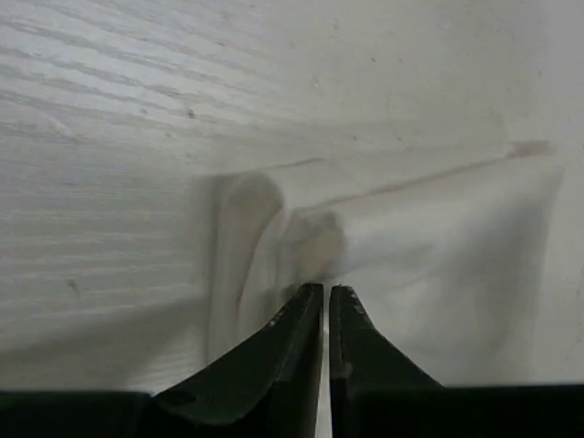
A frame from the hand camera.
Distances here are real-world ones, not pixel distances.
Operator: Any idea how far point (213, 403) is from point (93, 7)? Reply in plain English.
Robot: Around 92 mm, point to point.
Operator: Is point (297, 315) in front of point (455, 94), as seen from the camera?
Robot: Yes
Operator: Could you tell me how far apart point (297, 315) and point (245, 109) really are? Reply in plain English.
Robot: Approximately 62 mm.
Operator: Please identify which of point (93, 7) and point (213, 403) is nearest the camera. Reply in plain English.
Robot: Point (213, 403), it seems.
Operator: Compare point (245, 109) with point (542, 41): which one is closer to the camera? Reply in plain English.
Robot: Point (245, 109) is the nearer one.
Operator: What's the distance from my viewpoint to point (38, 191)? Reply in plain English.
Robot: The camera is 121 mm from point (38, 191).
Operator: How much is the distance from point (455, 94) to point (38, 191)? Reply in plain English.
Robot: 155 mm
